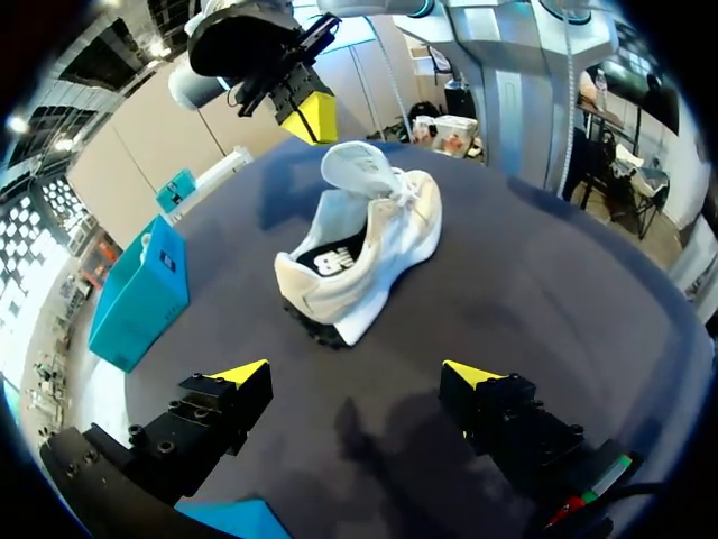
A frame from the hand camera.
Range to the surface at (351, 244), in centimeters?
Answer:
28.7 centimeters.
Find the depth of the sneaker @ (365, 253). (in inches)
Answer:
9.0 inches.
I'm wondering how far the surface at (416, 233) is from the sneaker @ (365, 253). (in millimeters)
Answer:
88 millimeters.
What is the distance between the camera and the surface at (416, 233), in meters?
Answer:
0.280 meters.
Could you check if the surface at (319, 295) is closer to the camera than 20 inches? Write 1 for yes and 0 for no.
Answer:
1
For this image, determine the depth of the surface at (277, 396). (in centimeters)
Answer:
24.9 centimeters.
